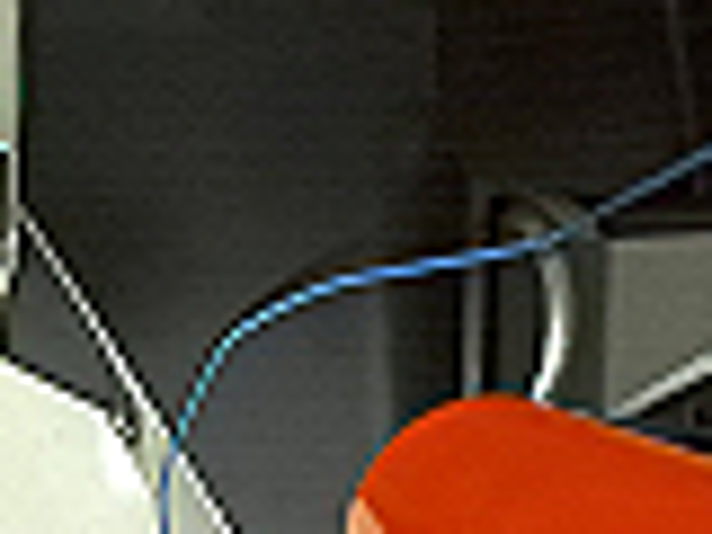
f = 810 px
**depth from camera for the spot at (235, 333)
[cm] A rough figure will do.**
~39cm

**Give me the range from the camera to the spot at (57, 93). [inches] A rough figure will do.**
~16in

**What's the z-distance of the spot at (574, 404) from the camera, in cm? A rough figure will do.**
~37cm

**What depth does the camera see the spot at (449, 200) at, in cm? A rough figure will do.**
~44cm

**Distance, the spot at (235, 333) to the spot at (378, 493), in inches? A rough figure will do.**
~10in

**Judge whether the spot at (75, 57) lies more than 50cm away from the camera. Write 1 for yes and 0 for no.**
0

